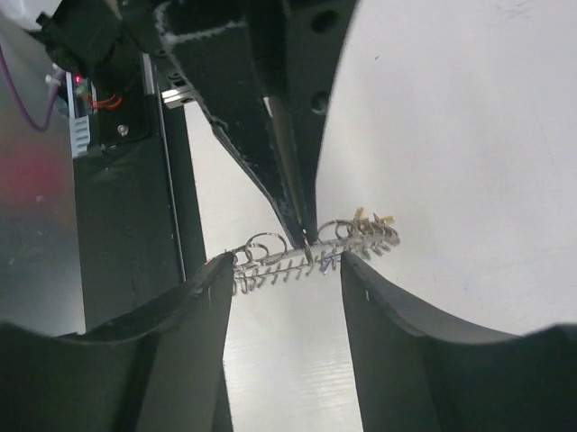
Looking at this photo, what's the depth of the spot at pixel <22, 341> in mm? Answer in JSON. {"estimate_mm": 33}
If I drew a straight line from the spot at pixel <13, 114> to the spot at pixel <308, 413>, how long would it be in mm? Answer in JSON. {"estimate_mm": 571}
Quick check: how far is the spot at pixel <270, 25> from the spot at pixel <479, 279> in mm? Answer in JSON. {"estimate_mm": 402}
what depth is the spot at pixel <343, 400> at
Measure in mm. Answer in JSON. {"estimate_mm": 399}
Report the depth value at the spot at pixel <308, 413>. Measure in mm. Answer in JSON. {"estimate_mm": 401}
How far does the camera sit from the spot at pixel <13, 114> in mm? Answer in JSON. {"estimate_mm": 501}
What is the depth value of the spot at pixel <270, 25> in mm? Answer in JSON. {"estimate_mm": 105}
